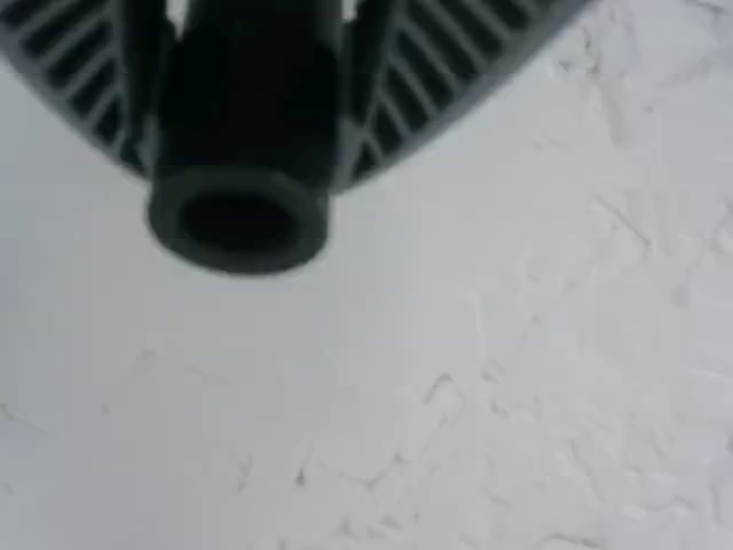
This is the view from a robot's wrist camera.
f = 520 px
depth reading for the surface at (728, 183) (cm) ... 20.5
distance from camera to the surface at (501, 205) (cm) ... 20.4
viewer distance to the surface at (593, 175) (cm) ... 20.5
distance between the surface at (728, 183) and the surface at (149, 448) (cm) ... 24.3
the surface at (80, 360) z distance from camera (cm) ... 19.2
